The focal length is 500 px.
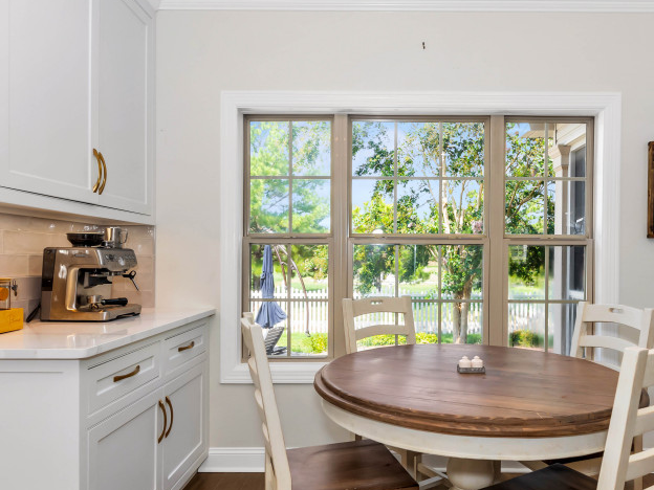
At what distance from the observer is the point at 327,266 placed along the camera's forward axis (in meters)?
2.97

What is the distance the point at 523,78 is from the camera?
108 inches

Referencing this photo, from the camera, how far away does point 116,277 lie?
289cm

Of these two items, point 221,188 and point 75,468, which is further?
point 221,188

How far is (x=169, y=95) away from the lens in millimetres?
3013

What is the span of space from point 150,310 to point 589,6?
116 inches

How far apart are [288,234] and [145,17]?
134 cm

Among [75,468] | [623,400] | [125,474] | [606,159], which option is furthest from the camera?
[606,159]

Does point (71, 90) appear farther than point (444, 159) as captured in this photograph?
No

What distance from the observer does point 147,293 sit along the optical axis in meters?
2.97

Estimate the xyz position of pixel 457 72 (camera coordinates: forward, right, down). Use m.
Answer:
(2.79, 0.74, -0.96)

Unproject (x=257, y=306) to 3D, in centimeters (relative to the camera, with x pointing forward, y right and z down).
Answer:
(304, -40, 37)

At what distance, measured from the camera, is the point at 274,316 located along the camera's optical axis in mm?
3004

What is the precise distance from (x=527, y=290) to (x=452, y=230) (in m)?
0.57

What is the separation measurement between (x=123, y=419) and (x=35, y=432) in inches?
12.0

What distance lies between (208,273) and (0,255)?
96 centimetres

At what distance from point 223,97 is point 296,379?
1628mm

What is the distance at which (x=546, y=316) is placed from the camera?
9.05 feet

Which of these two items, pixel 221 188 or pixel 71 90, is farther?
pixel 221 188

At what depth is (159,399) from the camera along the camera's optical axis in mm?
2252

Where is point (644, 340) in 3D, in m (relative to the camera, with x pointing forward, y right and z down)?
(1.84, 1.28, 0.39)

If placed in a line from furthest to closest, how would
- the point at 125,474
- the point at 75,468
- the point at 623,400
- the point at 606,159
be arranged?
the point at 606,159, the point at 125,474, the point at 75,468, the point at 623,400

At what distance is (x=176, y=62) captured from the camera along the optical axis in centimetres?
302
